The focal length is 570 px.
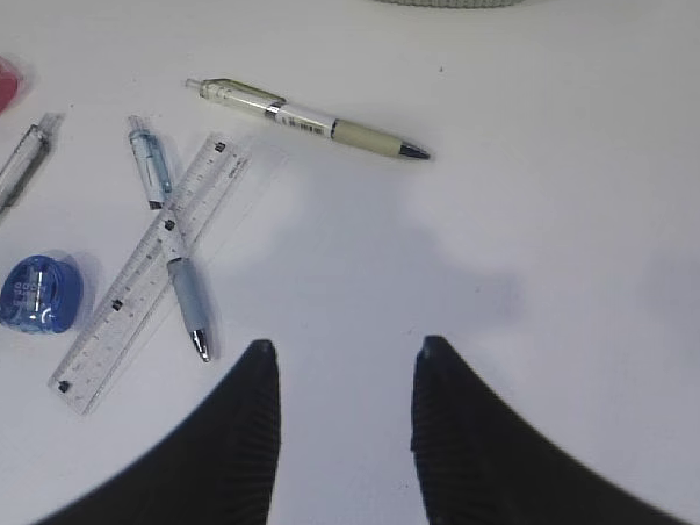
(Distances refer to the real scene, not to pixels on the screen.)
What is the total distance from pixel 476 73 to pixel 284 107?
10.8 centimetres

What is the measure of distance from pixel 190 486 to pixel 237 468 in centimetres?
1.3

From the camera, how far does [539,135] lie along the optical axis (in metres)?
0.300

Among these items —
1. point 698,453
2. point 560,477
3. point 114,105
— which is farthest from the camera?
point 114,105

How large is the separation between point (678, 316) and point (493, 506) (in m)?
0.246

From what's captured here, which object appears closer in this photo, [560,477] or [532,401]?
[560,477]

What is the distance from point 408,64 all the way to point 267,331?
16.8 centimetres

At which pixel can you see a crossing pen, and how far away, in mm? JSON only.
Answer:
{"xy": [170, 251], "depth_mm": 301}

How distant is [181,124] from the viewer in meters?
0.329

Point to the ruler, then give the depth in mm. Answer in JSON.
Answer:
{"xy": [148, 273], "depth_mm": 306}

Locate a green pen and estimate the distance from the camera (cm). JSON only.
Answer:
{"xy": [309, 121], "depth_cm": 31.0}

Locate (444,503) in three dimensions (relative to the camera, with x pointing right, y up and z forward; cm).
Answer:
(1.5, -3.9, 9.5)

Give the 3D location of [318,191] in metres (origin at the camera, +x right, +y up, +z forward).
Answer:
(-0.017, 0.039, 0.308)

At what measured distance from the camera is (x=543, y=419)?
26.8cm

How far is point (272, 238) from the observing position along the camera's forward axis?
0.306 metres

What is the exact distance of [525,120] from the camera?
0.303 m

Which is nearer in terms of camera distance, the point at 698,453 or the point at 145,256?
the point at 698,453

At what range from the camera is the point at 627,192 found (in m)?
0.287

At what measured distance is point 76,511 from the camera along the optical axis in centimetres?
6.5

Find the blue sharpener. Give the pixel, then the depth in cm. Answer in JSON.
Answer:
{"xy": [40, 293], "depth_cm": 29.7}

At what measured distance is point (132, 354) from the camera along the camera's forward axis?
300 mm
